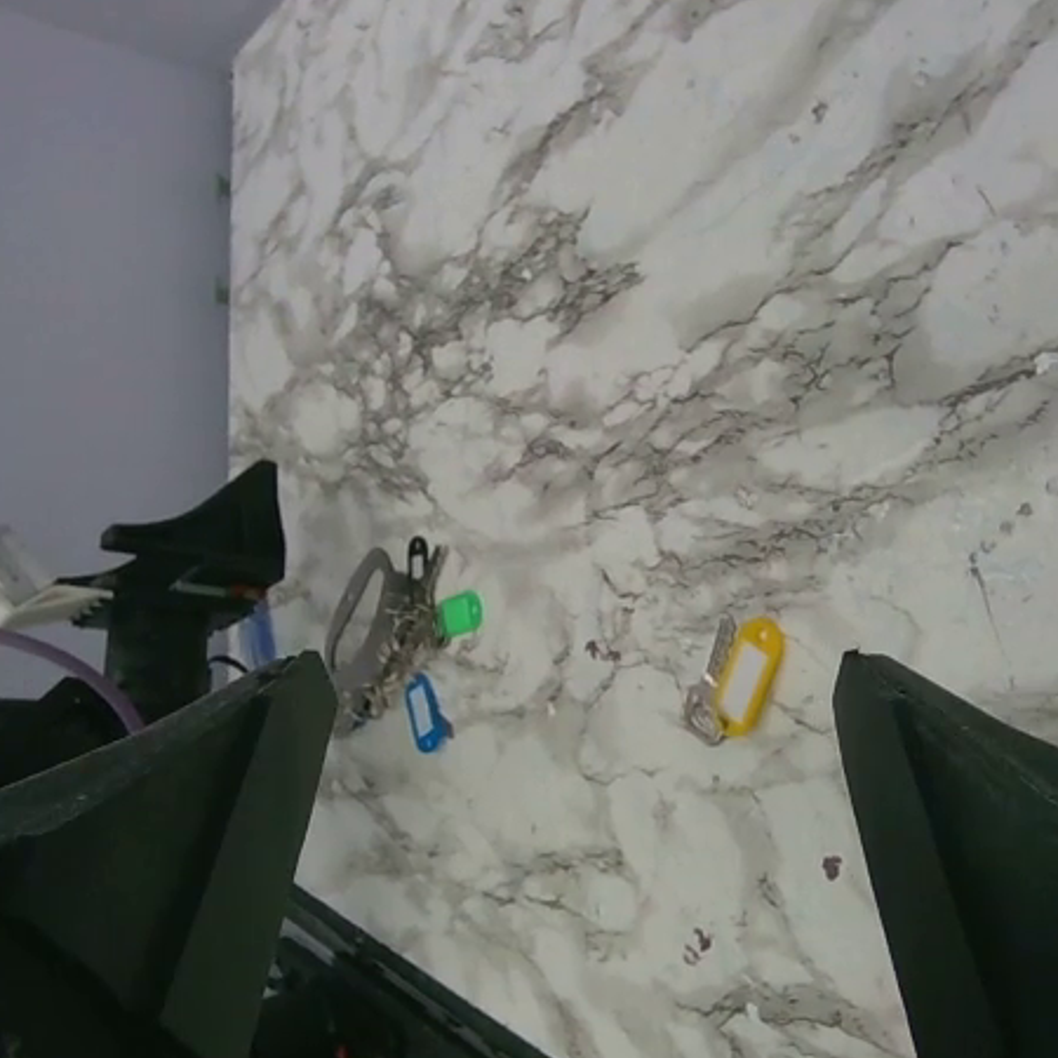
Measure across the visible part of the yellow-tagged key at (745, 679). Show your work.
Actual size ≈ 4.7 cm
Opposite edges: (727, 729), (767, 619)
Apparent size = √((767 - 727)² + (729 - 619)²) = 117 px
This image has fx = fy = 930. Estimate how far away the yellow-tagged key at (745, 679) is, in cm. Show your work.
Distance = focal length · actual size / apparent size = 930 · 4.7 / 117 = 37.4 cm
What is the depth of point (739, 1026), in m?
0.365
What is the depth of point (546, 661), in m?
0.463
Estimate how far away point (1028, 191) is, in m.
0.279
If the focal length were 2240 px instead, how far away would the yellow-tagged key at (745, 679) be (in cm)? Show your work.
Distance = focal length · actual size / apparent size = 2240 · 4.7 / 117 = 90.0 cm
